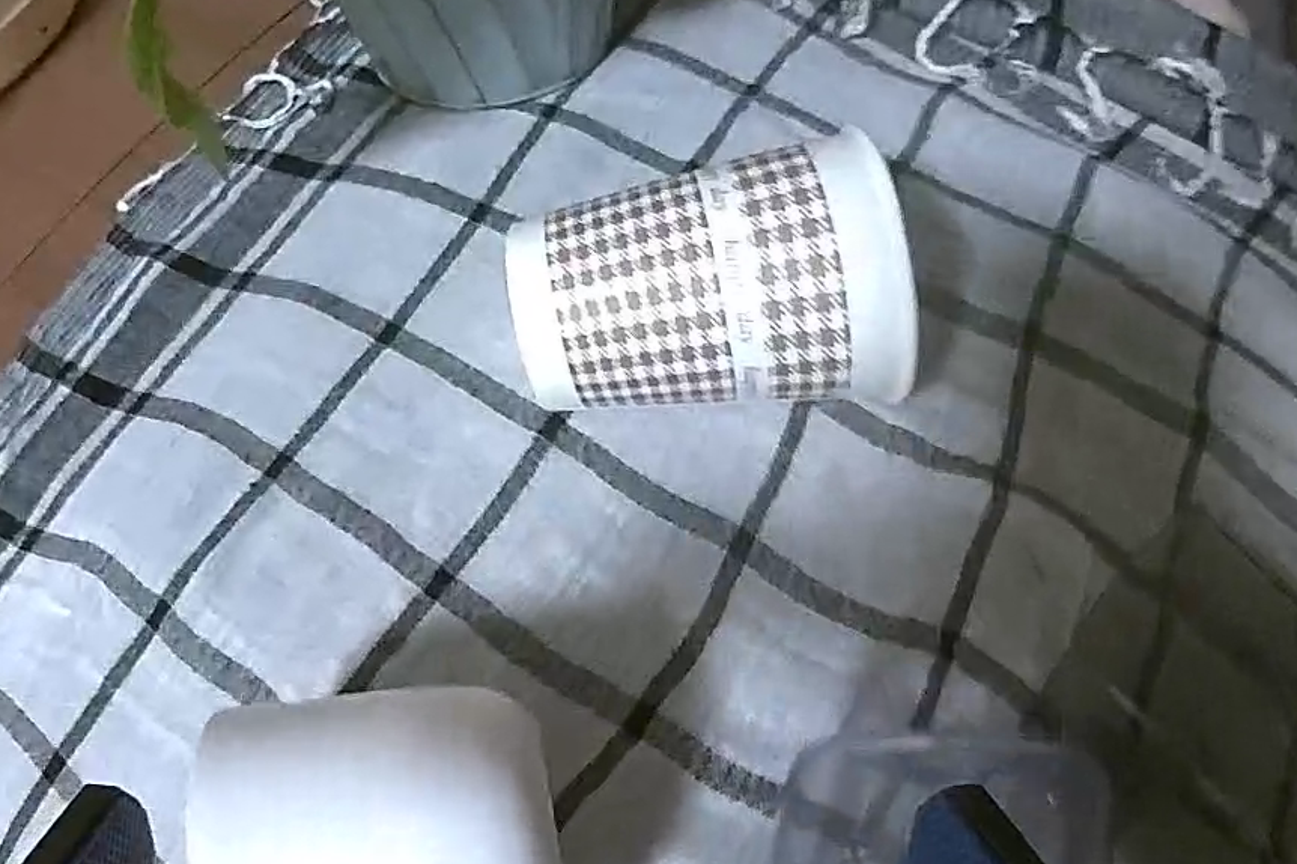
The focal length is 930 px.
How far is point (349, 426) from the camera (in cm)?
26.0
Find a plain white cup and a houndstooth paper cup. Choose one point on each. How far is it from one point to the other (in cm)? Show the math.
Plain white cup: at (370, 842), depth ≈ 15.2 cm
Houndstooth paper cup: at (754, 279), depth ≈ 20.0 cm
Offset in the image plane ≈ 13.5 cm
Depth offset = 20.0 − 15.2 = 4.8 cm
Distance = √(offset in the image plane² + depth offset²) = √(13.5² + 4.8²) = 14.3 cm
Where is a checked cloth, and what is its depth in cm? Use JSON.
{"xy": [270, 462], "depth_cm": 25.8}
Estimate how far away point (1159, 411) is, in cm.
23.1
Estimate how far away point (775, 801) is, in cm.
20.5
